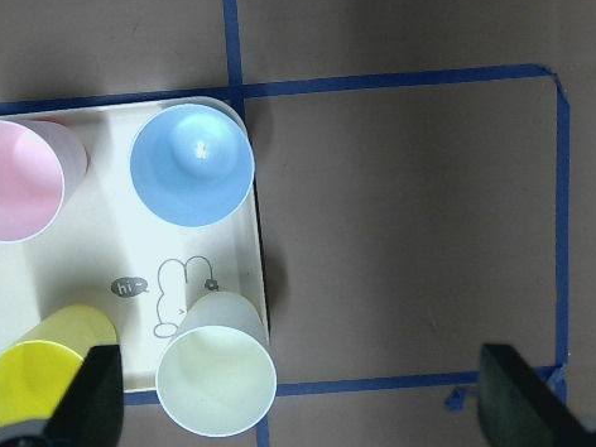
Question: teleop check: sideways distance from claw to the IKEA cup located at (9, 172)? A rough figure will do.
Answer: 0.19m to the left

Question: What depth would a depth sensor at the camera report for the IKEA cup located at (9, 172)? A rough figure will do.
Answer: 0.42m

